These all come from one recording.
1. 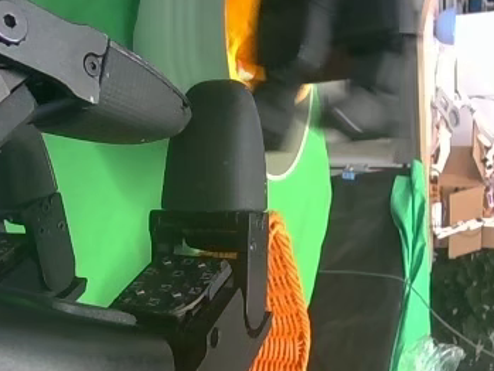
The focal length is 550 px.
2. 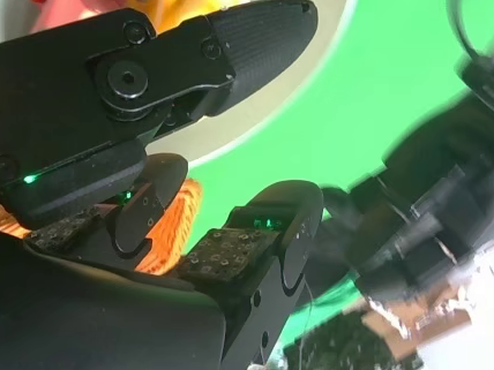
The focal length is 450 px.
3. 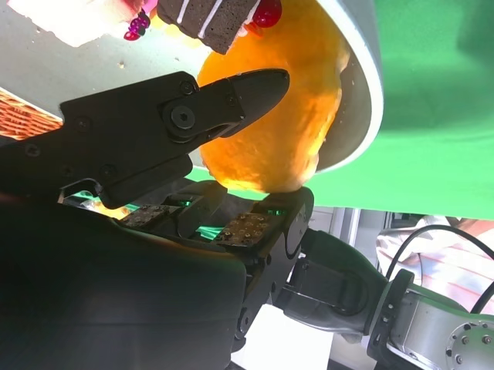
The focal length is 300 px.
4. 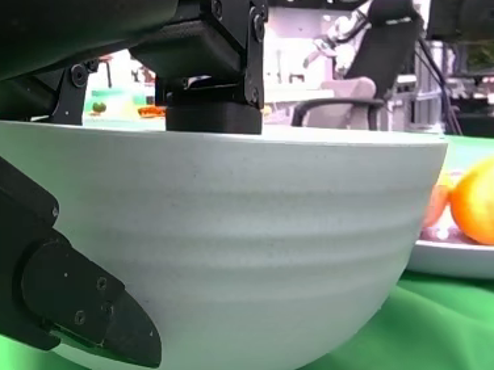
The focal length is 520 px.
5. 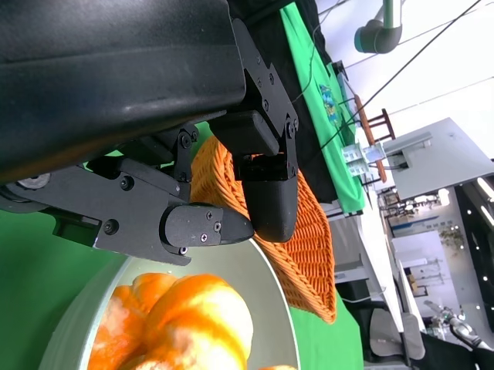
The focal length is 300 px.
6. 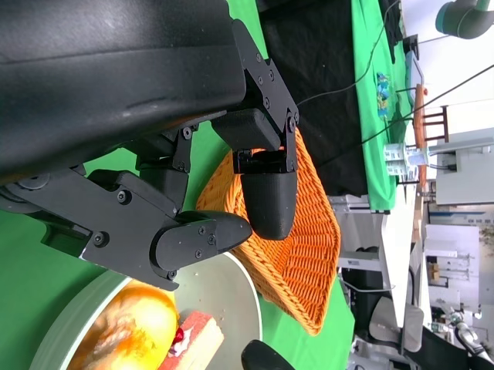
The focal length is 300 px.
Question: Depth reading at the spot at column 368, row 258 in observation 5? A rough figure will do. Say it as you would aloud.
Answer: One hundred twelve centimetres

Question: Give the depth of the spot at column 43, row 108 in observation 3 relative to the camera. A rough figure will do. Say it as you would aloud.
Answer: Eighteen centimetres

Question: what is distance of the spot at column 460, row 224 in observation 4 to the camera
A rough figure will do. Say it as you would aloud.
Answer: Thirty-six centimetres

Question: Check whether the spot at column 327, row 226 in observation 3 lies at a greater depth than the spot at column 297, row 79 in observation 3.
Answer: Yes

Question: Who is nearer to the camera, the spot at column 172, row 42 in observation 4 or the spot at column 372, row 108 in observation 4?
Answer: The spot at column 172, row 42 in observation 4

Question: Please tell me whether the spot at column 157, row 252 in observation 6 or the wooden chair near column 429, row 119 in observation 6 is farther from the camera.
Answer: The wooden chair near column 429, row 119 in observation 6

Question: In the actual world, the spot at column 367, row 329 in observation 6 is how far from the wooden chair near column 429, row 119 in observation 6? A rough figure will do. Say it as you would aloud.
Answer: One hundred thirty-three centimetres

